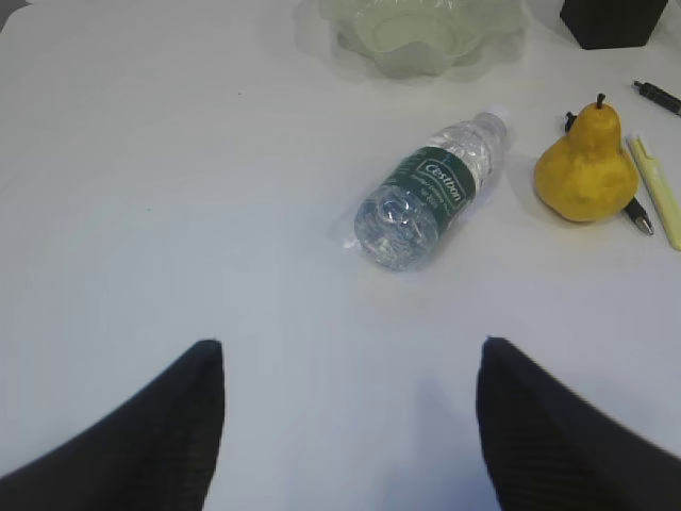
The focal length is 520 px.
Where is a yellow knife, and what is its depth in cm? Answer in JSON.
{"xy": [649, 165], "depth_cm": 45.4}
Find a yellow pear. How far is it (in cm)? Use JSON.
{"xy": [585, 175], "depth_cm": 38.8}
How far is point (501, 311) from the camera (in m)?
0.377
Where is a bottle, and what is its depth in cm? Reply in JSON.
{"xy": [402, 220], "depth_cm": 36.3}
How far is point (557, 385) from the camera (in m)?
0.096
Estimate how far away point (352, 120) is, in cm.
50.3
